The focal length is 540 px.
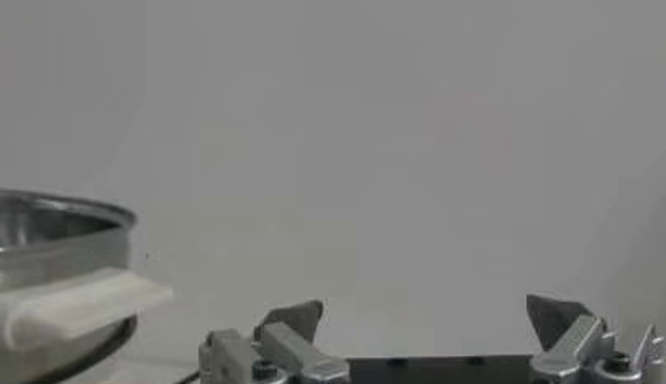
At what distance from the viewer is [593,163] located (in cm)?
57.3

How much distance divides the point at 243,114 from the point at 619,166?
16.90 inches

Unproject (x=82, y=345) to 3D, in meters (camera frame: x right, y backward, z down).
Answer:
(-0.142, -0.332, 0.088)

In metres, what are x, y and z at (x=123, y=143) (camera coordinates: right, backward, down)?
(-0.236, -0.659, -0.055)

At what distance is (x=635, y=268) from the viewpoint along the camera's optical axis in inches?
22.58

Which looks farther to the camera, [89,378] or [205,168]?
[205,168]

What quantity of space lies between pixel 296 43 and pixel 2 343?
43.6 centimetres

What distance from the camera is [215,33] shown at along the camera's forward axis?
0.63 meters

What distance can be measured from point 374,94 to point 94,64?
1.052 ft

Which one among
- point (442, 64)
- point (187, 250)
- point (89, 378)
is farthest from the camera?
point (187, 250)

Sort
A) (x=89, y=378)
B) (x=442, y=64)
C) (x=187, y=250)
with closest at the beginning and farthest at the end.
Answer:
(x=89, y=378) < (x=442, y=64) < (x=187, y=250)

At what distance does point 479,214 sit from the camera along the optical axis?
0.60 meters

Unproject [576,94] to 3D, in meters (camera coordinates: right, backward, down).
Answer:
(0.271, -0.571, -0.109)

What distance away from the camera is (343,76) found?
2.003ft

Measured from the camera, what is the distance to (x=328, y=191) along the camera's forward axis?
626 mm

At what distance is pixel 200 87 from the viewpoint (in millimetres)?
638

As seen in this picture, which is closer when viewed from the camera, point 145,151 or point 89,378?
point 89,378

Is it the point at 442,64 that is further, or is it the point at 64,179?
the point at 64,179

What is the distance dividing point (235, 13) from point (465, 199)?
330 millimetres

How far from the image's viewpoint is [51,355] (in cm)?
30.4

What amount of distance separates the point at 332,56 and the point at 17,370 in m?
0.43

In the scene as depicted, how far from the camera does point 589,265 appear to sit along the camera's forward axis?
1.910 ft

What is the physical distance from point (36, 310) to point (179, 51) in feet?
1.40
